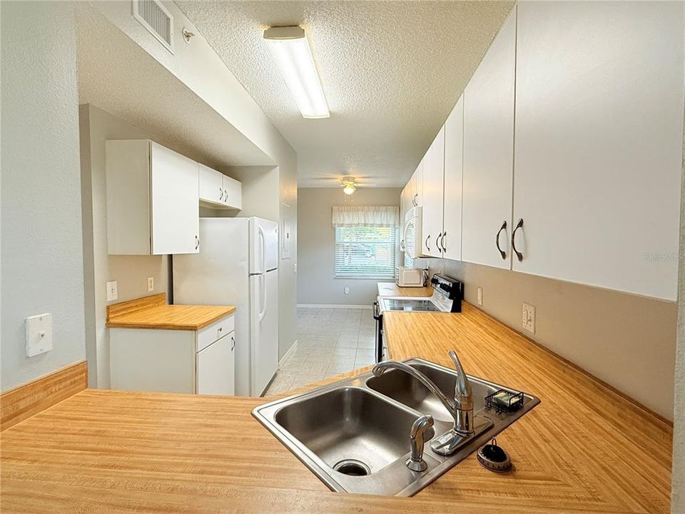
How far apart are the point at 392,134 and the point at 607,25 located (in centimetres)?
287

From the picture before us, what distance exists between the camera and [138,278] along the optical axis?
7.91 ft

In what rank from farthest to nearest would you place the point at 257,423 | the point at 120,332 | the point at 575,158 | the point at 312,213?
the point at 312,213 > the point at 120,332 > the point at 257,423 > the point at 575,158

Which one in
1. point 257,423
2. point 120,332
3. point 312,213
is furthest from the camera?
point 312,213

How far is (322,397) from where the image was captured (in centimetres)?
114

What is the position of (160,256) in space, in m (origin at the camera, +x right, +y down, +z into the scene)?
(-1.55, 0.00, 2.68)

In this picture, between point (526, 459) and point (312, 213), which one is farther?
point (312, 213)

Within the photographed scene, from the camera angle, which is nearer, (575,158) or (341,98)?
(575,158)

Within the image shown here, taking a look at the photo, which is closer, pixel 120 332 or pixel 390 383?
pixel 390 383

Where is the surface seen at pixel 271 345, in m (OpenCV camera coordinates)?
(-0.72, 0.89, 3.20)

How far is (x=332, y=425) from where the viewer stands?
1.16 m

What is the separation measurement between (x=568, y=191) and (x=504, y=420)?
670mm

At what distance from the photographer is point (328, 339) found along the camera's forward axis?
4750 millimetres

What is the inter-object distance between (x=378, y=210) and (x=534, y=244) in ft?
19.1

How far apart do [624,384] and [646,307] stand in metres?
0.26

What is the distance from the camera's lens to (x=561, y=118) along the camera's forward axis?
733 mm

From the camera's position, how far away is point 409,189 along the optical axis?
4.06 meters

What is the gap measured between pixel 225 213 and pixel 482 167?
2.99m

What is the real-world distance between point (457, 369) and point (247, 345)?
228cm

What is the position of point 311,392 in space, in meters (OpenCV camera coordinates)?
(-0.11, 0.49, 1.13)

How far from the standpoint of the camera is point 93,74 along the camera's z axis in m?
1.54

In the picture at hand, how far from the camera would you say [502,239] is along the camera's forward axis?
1025 millimetres

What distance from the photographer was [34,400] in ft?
2.82
